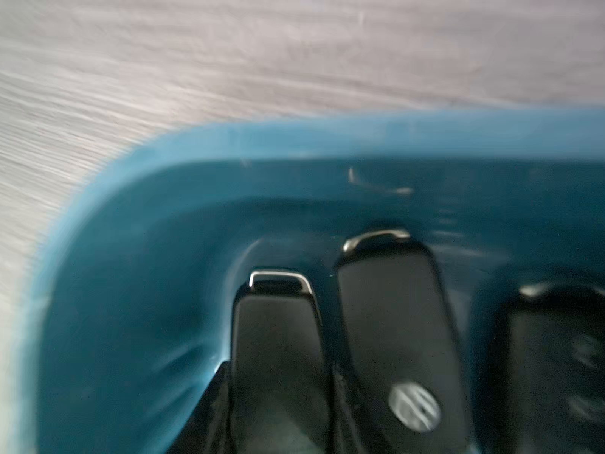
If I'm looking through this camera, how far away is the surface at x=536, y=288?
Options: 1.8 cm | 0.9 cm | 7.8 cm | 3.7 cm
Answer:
7.8 cm
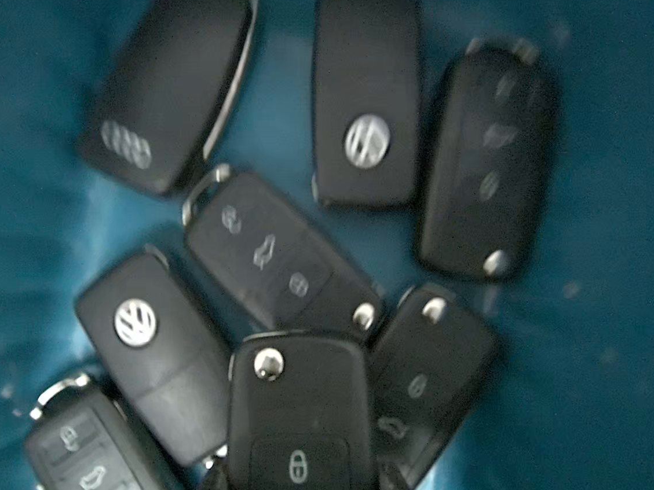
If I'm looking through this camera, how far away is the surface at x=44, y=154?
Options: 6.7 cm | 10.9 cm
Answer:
10.9 cm
